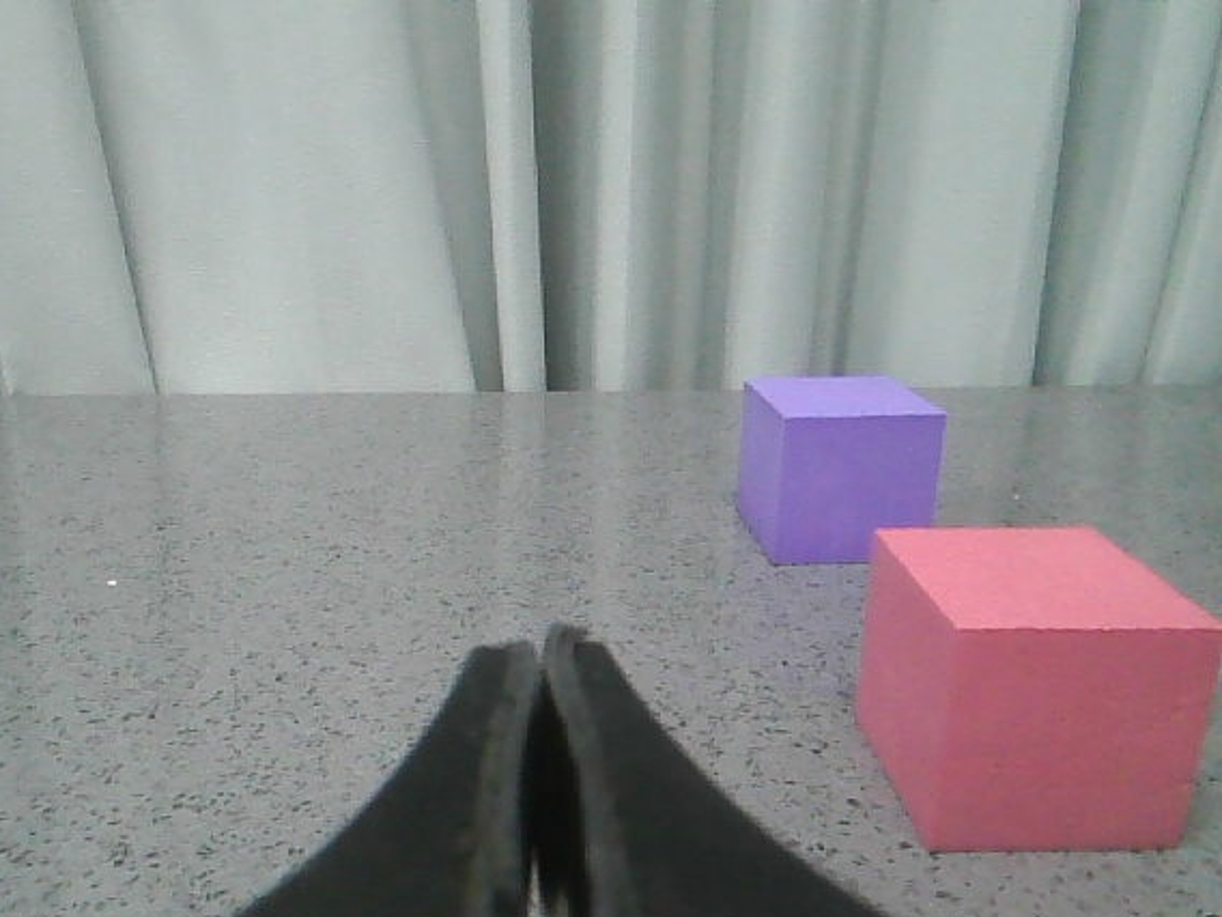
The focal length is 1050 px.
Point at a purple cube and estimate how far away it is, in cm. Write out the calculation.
Location: (837, 450)
Edges: (741, 470), (939, 470)
Span in pixels = 939 - 741 = 198 px
Real span: about 8.0 cm
Depth = focal length * real span / span in pixels = 1050 * 8.0 / 198 = 42.4 cm
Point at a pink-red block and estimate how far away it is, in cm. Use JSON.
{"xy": [1038, 676], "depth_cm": 23.6}
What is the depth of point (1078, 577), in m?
0.256
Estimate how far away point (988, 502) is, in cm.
47.4
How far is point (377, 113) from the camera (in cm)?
60.4
